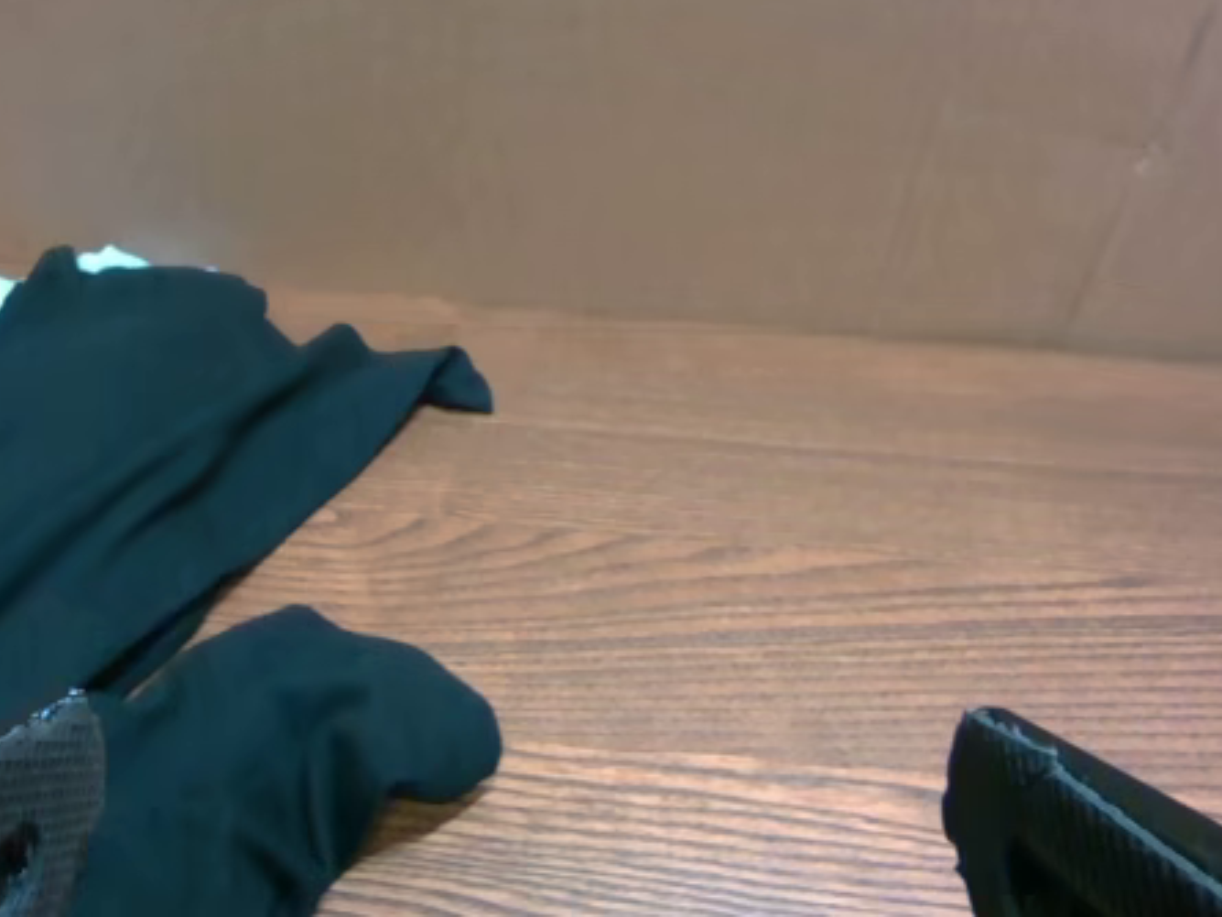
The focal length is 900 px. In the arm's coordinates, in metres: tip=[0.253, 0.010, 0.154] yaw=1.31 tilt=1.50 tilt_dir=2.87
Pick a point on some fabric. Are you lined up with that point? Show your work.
Fabric: at (303, 720)
Where the gripper would land, going straight down: below the image
Error right in the image ~ -0.054 m
Error up in the image ~ 0.120 m
Image right, in the arm's axes = (cos(yaw), sin(yaw)) = (cos(1.31), sin(1.31)) = (0.258, 0.966)
Image up, in the arm's axes = (-sin(yaw), cos(yaw)) = (-0.966, 0.258)
Move = error right * image right + error up * image up = -0.054 * (0.258, 0.966) + 0.120 * (-0.966, 0.258) = (-0.130, -0.021) m
New position = tip + move = (0.253, 0.010) + (-0.130, -0.021) = (0.123, -0.011) m
Distance to move = sqrt((-0.130)**2 + (-0.021)**2) = 0.132 m
Lined up (within 0.02 m)? 0.132 >= 0.02, so no
